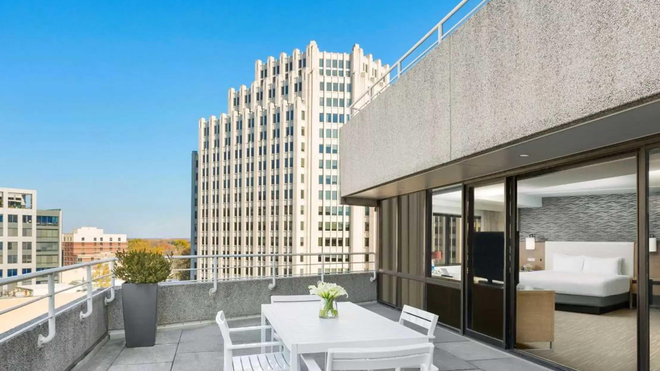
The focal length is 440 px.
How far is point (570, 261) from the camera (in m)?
5.227
